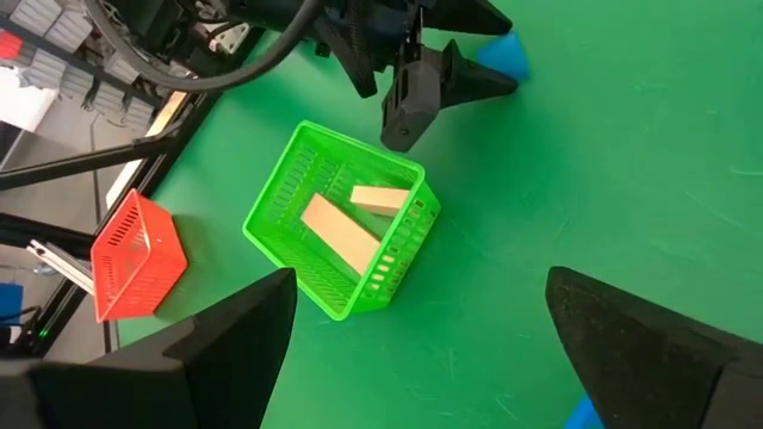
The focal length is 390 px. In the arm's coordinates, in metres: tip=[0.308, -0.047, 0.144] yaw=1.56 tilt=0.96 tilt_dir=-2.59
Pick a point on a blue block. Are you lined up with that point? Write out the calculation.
Blue block: at (502, 57)
Where the gripper would land if lowered vertically: (558, 333)
Gap right in the image: about -0.001 m
Gap up in the image: about 0.190 m
Image right, in the arm's axes = (cos(yaw), sin(yaw)) = (cos(1.56), sin(1.56)) = (0.011, 1.000)
Image up, in the arm's axes = (-sin(yaw), cos(yaw)) = (-1.000, 0.011)
Move = gap right * image right + gap up * image up = -0.001 * (0.011, 1.000) + 0.190 * (-1.000, 0.011) = (-0.190, 0.001) m
New position = tip + move = (0.308, -0.047) + (-0.190, 0.001) = (0.118, -0.046) m
Length of the move = sqrt((-0.190)^2 + 0.001^2) = 0.190 m
Lined up (within 0.02 m)? 0.190 >= 0.02, so no
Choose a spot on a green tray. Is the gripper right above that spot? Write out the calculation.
Green tray: at (329, 162)
Where the gripper would land if lowered vertically: (558, 333)
Gap right in the image: about -0.163 m
Gap up in the image: about 0.156 m
Image right, in the arm's axes = (cos(yaw), sin(yaw)) = (cos(1.56), sin(1.56)) = (0.011, 1.000)
Image up, in the arm's axes = (-sin(yaw), cos(yaw)) = (-1.000, 0.011)
Move = gap right * image right + gap up * image up = -0.163 * (0.011, 1.000) + 0.156 * (-1.000, 0.011) = (-0.158, -0.161) m
New position = tip + move = (0.308, -0.047) + (-0.158, -0.161) = (0.150, -0.208) m
Length of the move = sqrt((-0.158)^2 + (-0.161)^2) = 0.226 m
Lined up (within 0.02 m)? 0.226 >= 0.02, so no
